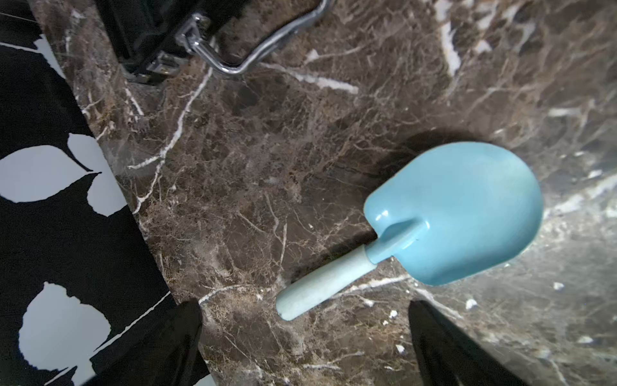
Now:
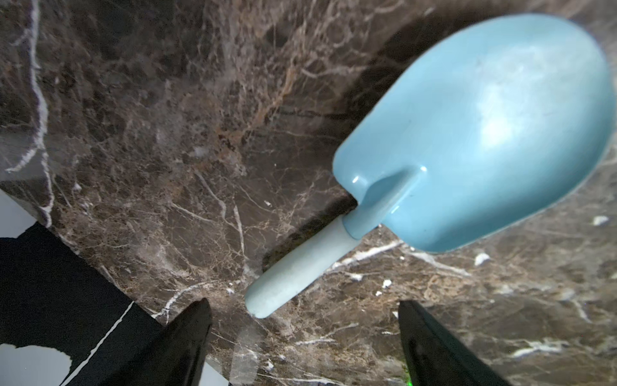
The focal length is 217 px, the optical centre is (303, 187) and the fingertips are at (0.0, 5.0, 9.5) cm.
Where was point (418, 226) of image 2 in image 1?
[421, 264]
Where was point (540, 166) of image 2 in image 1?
[504, 232]
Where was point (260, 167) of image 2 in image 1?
[312, 198]
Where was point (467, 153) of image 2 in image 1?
[457, 215]
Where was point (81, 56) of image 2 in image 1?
[218, 110]
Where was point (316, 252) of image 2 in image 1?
[342, 268]
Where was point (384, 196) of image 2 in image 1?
[398, 234]
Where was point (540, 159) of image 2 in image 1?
[503, 228]
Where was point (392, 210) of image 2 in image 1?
[403, 246]
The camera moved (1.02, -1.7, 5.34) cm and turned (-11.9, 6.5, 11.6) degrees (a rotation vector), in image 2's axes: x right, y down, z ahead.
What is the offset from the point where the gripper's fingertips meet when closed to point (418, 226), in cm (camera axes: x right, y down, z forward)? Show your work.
Same point in image 1: (421, 264)
Lens distortion: small, but non-square pixels can throw off triangulation
Estimated depth ≈ 10.8 cm
Right of the camera ≈ 5.8 cm
Down from the camera ≈ 1.8 cm
Offset = (right, down, depth) − fingertips = (5.8, 1.8, 10.8) − (0.0, 5.0, 9.5) = (5.8, -3.2, 1.3) cm
If I closed now, would that point be between the fingertips? no
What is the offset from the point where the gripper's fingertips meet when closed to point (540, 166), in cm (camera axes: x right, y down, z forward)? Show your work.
Same point in image 1: (504, 232)
Lens distortion: small
With the camera's turn undone = (504, 232) rotated by (11.9, -6.5, -11.6) degrees = (462, 150)
Parallax in x = 462 − 540 = -78 px
Pixels from centre = 462 − 303 = 159 px
Depth = (focal length × move right − pixels from centre × move ahead) ÷ parallax = (217 × 1.02 − 159 × 5.34) ÷ (-78) = (221.34 − 849.06) ÷ (-78) = -627.72 ÷ (-78) = 8.0 cm
Right of the camera = (x − centre x) × depth ÷ focal length = (540 − 303) × 8.0 ÷ 217 = 8.7 cm
Down from the camera = (y − centre y) × depth ÷ focal length = (166 − 187) × 8.0 ÷ 217 = -0.8 cm
Offset = (right, down, depth) − fingertips = (8.7, -0.8, 8.0) − (0.0, 5.0, 9.5) = (8.7, -5.8, -1.5) cm
If I closed now, would that point be between the fingertips? no
